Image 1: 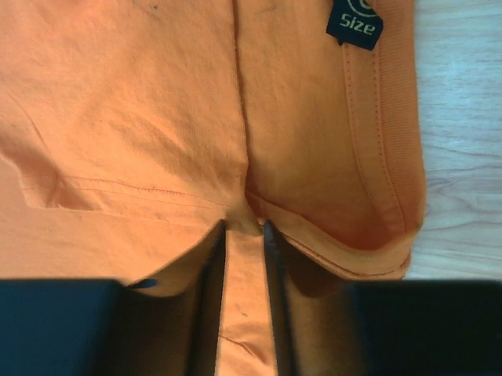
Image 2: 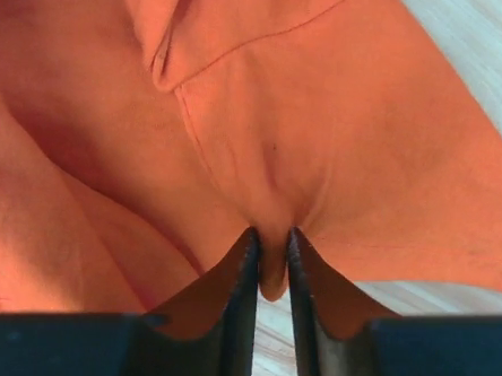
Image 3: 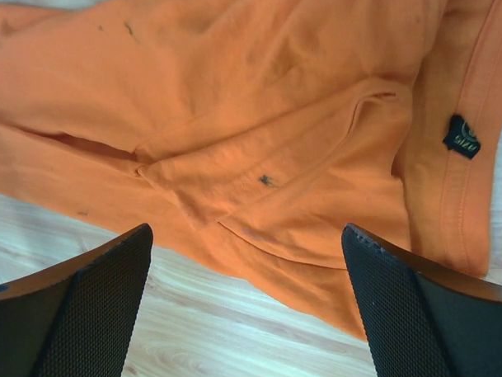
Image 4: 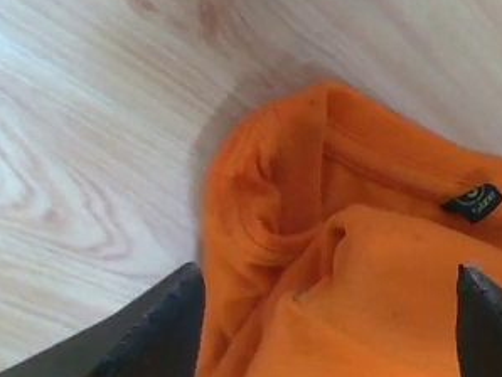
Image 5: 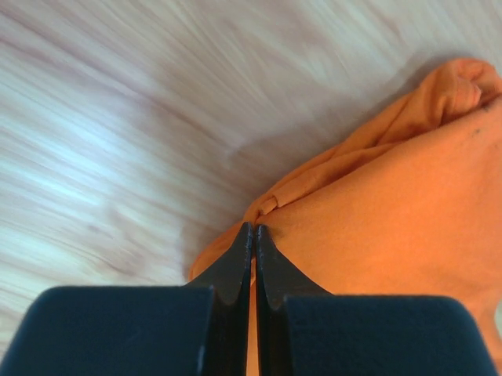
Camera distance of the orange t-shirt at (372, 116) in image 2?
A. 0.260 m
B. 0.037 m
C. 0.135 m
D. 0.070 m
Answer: C
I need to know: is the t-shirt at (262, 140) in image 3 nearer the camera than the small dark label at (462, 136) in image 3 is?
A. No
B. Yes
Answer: A
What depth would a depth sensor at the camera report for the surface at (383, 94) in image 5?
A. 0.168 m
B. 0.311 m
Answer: A
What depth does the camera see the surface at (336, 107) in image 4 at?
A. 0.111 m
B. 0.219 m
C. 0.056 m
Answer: B
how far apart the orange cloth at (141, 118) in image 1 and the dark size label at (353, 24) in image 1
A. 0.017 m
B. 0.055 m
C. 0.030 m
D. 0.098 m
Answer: D
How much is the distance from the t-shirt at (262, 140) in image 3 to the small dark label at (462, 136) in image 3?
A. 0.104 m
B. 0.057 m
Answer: A
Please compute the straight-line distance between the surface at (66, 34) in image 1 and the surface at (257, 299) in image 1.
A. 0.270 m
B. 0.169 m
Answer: B
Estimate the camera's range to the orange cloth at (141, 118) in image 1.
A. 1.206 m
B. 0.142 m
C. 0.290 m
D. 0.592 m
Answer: B
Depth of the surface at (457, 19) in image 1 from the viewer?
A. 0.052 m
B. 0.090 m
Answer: B
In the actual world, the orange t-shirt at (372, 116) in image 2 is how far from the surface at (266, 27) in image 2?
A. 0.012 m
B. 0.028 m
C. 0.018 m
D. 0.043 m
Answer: D
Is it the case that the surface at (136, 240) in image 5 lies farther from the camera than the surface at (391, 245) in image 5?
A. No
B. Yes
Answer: A
